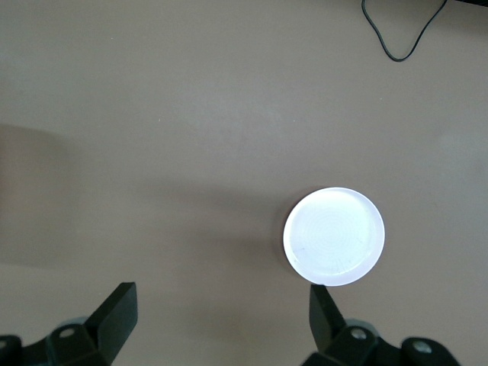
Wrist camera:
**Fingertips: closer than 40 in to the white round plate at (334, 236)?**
yes

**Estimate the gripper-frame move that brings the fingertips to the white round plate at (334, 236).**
right 7.0 in, then down 3.2 in, then forward 14.8 in

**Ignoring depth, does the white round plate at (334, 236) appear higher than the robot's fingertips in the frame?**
yes

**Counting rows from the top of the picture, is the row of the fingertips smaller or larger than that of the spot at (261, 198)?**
larger

